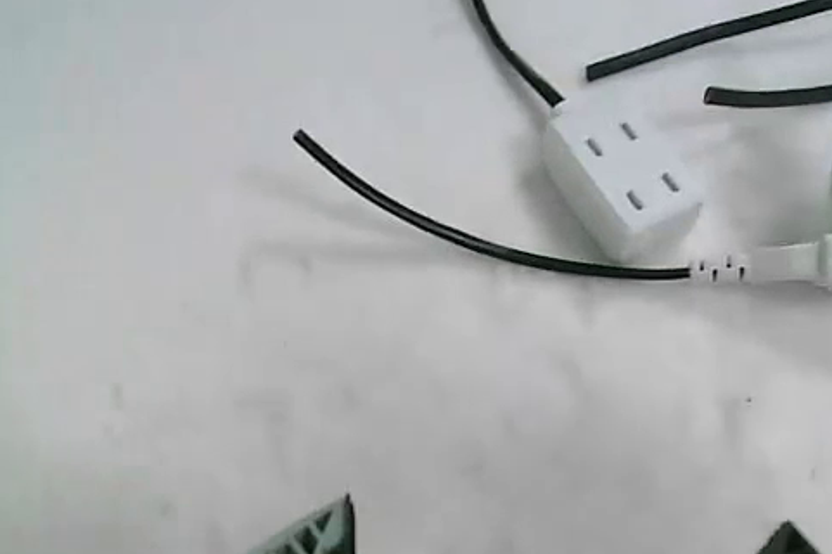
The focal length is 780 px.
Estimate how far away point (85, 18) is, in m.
0.293
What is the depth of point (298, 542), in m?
0.114
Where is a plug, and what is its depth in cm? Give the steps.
Position in the image: (625, 182)
Opposite edges: (568, 102), (666, 241)
Apparent span = √((666 - 568)² + (241 - 102)²) = 170 px
Actual span ≈ 5.2 cm
Depth = focal length · actual span / apparent span = 780 · 5.2 / 170 = 23.9 cm
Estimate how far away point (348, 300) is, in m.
0.246
